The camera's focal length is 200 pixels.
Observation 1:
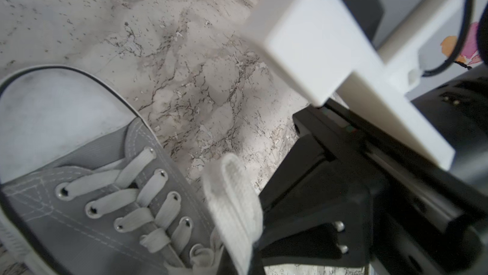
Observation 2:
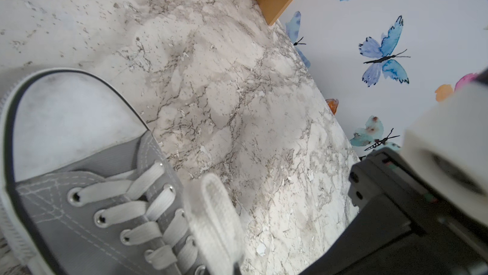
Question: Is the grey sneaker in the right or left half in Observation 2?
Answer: left

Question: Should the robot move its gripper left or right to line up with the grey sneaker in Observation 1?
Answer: left

